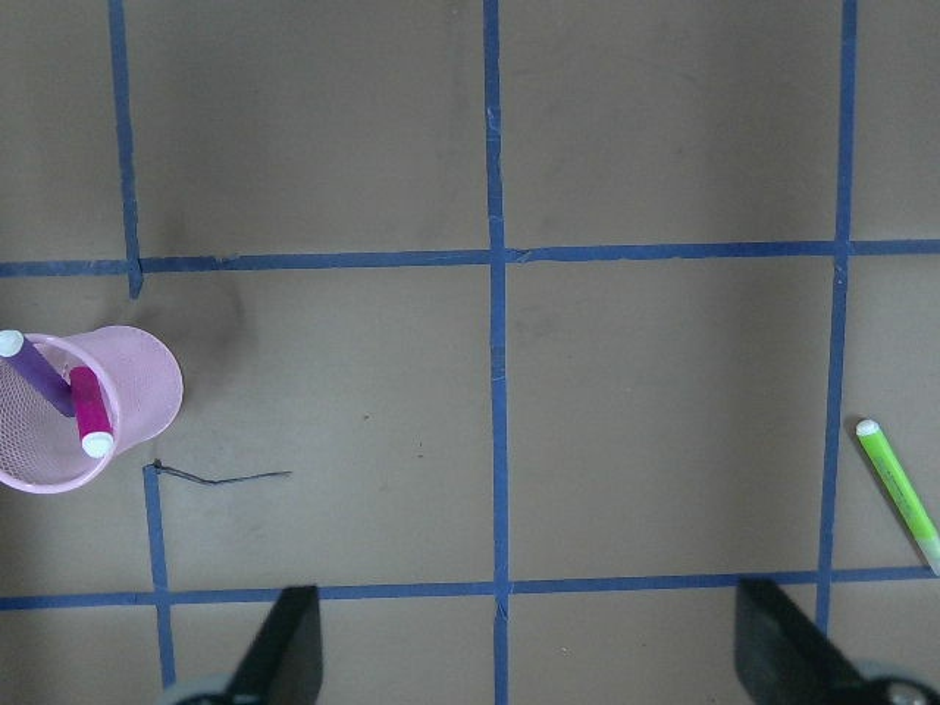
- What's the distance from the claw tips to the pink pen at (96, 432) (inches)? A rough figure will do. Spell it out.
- Twelve inches
